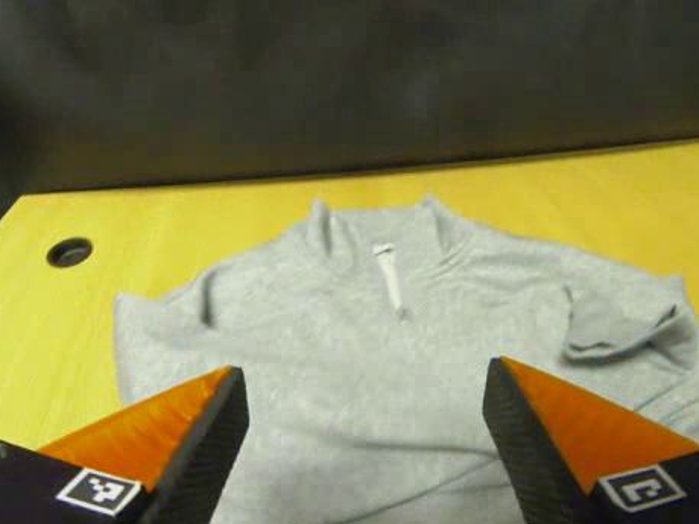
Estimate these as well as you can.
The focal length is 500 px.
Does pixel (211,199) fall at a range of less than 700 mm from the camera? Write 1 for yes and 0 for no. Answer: 1
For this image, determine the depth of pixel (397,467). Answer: around 240 mm
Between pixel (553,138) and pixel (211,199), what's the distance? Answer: around 418 mm
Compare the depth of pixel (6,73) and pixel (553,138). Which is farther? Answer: pixel (553,138)
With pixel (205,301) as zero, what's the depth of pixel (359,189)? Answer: around 148 mm
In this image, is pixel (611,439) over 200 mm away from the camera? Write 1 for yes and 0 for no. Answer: 0
